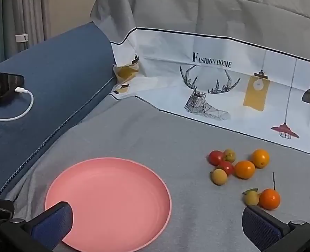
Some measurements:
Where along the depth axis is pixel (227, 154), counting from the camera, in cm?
roughly 51.8 cm

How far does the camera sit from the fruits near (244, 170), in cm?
roughly 47.7 cm

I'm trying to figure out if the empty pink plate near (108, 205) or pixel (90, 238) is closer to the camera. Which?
pixel (90, 238)

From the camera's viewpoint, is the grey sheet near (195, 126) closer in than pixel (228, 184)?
nope

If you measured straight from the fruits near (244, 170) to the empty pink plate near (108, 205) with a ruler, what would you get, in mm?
roughly 263 mm

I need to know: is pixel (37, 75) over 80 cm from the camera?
nope

